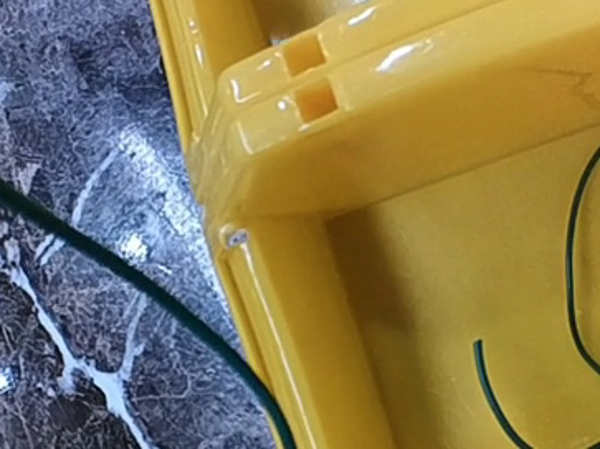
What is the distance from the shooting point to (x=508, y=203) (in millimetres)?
155

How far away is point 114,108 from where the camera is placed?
21.8cm

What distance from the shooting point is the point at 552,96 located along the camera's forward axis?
10.8 cm

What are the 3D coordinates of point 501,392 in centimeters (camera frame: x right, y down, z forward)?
(5.8, 4.8, 15.1)

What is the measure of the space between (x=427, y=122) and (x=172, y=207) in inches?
4.75

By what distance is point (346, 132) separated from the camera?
0.099 metres

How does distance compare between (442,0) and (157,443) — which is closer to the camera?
(442,0)

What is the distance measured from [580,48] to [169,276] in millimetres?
158

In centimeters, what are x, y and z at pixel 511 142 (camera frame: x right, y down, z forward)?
(5.5, -2.2, 14.1)

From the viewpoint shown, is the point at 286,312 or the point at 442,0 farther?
the point at 286,312

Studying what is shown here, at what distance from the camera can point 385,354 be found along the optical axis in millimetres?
165

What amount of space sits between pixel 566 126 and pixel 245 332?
10.1cm

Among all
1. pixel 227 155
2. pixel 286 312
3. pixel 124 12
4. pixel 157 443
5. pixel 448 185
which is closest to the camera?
pixel 227 155

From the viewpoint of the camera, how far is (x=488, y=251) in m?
0.156

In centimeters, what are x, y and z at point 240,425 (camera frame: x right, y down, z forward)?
(-2.1, 6.9, 18.7)

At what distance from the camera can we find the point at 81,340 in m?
0.218

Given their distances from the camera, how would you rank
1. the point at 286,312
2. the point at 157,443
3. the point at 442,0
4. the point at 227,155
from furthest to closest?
1. the point at 157,443
2. the point at 286,312
3. the point at 227,155
4. the point at 442,0

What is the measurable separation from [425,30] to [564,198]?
0.275 ft

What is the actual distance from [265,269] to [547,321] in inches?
3.18

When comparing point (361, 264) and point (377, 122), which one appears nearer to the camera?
point (377, 122)

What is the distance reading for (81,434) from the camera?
21.6 centimetres

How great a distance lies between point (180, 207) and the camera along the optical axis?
0.201 metres
